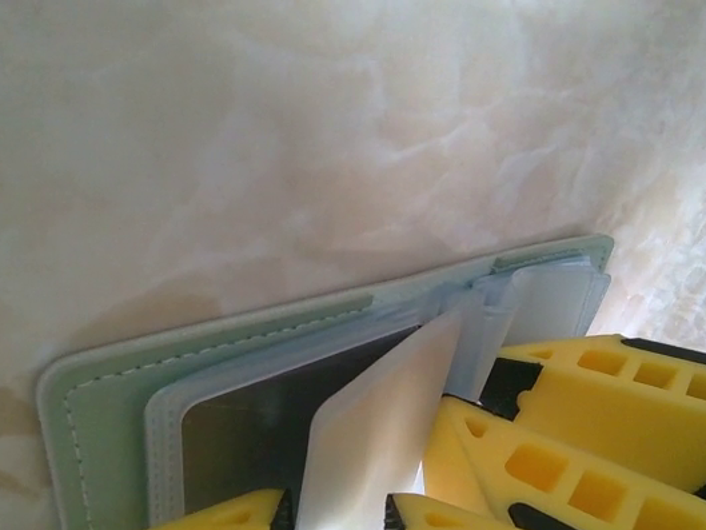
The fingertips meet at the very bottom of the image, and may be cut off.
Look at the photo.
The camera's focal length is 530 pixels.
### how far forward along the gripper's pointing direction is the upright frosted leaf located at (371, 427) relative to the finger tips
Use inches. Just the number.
0.4

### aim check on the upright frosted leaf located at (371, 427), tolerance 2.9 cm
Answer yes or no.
yes

